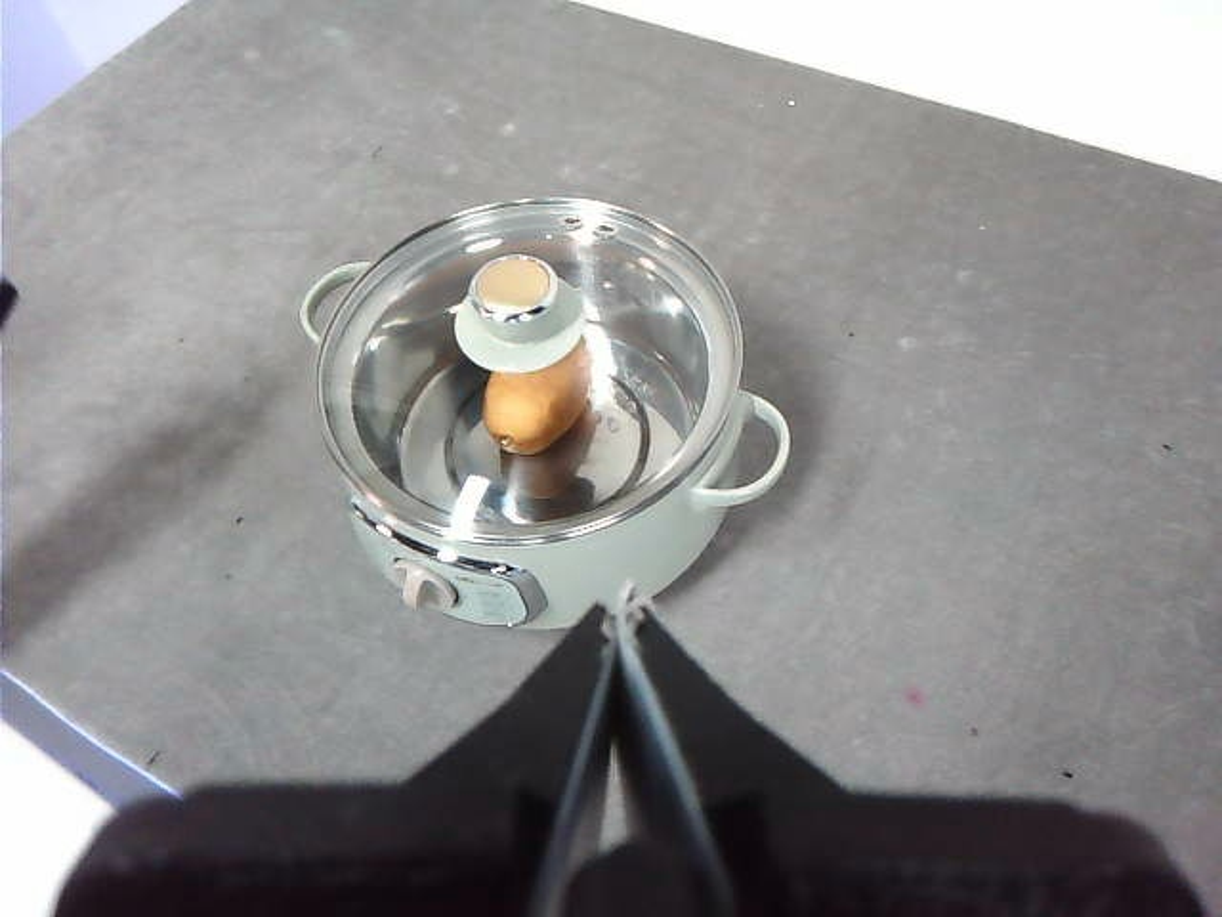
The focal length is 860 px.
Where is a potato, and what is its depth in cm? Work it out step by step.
Pixel: (531, 409)
Edges: (485, 423), (589, 386)
Apparent span = sqrt((589 - 485)^2 + (423 - 386)^2) = 110 px
True span ≈ 6.8 cm
Depth = focal length * true span / apparent span = 860 * 6.8 / 110 = 53.2 cm
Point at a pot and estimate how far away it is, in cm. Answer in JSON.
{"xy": [489, 535], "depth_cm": 42.5}
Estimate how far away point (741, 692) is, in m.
0.52
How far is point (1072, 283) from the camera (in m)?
0.67
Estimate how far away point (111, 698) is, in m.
0.53
